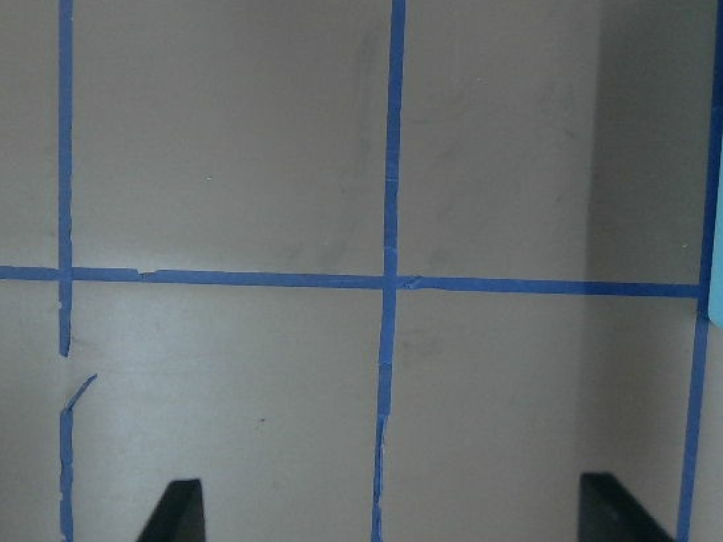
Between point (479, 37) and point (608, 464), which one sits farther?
point (608, 464)

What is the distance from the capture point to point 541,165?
45.9 cm

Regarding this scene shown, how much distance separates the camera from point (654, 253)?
1.536 ft

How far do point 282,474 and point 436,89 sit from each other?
317 millimetres

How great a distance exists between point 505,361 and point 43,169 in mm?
379

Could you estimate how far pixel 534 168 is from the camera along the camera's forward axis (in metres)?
0.459

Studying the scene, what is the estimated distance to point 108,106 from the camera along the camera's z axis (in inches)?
17.68

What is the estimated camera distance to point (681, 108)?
457 millimetres

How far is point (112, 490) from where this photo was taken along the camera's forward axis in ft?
1.576

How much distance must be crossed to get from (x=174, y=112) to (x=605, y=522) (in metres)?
0.408

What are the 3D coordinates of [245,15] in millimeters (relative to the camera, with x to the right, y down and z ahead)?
(-85, -187, 444)

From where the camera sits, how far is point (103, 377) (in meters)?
0.471

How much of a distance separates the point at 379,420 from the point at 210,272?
0.172 meters

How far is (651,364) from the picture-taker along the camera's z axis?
1.565ft

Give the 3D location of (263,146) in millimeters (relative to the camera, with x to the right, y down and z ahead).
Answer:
(-73, -93, 454)

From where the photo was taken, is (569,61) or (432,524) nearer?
(569,61)

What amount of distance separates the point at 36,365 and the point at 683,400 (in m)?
0.500

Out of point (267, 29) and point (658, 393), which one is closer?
point (267, 29)

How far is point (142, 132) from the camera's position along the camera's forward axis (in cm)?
45.2

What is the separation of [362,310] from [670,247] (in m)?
0.237

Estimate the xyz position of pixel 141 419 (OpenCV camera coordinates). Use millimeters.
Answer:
(-171, 115, 475)
